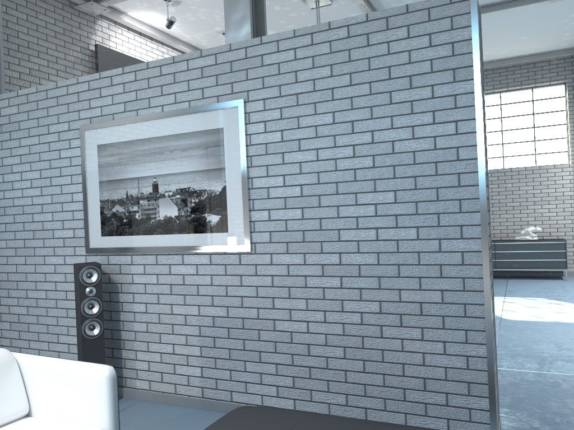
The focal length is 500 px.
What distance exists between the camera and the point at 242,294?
3.33m

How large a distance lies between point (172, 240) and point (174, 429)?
125cm

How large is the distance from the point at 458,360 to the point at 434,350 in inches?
5.4

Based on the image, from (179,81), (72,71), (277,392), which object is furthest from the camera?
(72,71)

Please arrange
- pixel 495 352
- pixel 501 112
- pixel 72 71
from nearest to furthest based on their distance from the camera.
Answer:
pixel 495 352 < pixel 72 71 < pixel 501 112

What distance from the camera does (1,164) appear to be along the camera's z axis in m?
4.34

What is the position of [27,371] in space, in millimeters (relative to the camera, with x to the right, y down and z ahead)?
(-1343, 810, 2569)

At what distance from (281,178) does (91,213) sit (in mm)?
1657

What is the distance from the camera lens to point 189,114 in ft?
11.4

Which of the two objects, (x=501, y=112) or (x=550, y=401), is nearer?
(x=550, y=401)

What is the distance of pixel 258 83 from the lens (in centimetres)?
325

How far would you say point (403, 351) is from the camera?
288 centimetres

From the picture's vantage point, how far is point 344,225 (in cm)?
302

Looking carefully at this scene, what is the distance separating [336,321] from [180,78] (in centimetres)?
199

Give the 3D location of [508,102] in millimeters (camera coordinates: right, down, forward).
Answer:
(4201, -2135, 9444)

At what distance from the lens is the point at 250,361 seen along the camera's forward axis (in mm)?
3316

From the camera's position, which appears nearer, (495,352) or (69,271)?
(495,352)

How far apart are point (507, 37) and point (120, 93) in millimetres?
6601

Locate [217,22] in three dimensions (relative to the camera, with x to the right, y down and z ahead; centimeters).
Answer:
(-95, -262, 678)

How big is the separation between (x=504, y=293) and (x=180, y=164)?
5896 mm

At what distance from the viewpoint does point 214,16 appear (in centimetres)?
657

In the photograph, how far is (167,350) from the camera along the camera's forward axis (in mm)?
3609

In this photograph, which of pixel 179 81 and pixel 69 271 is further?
pixel 69 271
